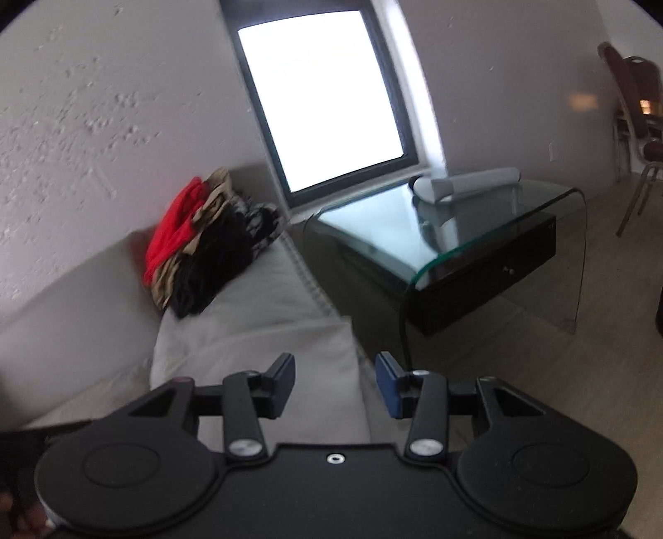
Depth to the wooden floor at (559, 365), please. I need it in millimeters. Tell me briefly. Roughly 646mm.
Depth to the spot at (428, 290), please. I need it in millimeters. Tell me briefly. Roughly 444mm.
Depth to the spot at (514, 138), please. I need it in millimeters. Tell me briefly. Roughly 901mm.
Depth to the spot at (390, 112), please. I need it in millimeters. Tell me briefly. Roughly 828mm.
Depth to the spot at (235, 47), please. I need it in millimeters. Tell me briefly. Roughly 564mm.
Depth to the spot at (127, 387), please. I need it in millimeters. Tell me briefly. Roughly 479mm.
